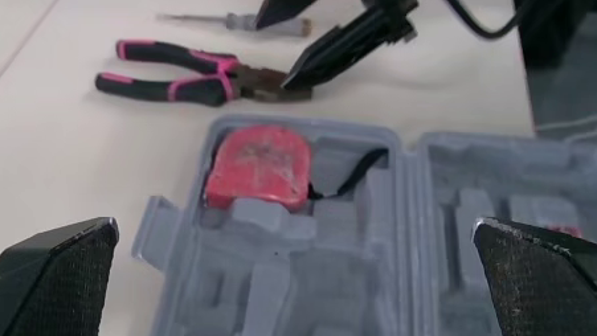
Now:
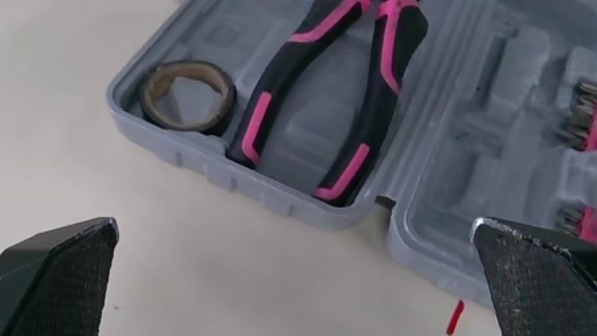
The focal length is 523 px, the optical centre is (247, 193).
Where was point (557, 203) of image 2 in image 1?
out of view
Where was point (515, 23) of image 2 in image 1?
[453, 185]
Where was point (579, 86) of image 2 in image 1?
hidden
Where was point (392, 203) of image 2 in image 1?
out of view
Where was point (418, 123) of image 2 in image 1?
out of view
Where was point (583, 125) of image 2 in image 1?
hidden
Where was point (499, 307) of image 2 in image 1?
on the gripper
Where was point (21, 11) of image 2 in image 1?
hidden
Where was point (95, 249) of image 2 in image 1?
on the gripper
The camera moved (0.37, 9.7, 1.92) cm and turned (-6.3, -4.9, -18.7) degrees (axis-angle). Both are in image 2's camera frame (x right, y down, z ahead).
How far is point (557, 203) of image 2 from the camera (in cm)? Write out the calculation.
Same point in image 1: out of view, so can't triangulate
Depth: about 21.9 cm
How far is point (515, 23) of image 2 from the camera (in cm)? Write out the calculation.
Same point in image 1: (453, 185)
Lens distortion: small
With the camera's turn undone = (453, 185) rotated by (6.3, 4.9, 18.7) degrees = (507, 204)
Disparity in y = 204 - 23 = 181 px
Pixels from centre = 204 - 193 = 11 px
Depth = (focal length * move down - pixels from centre * move ahead) / disparity = (523 * 9.7 - 11 * 1.92) / 181 = (5073.1 - 21.12) / 181 = 5051.98 / 181 = 27.9 cm
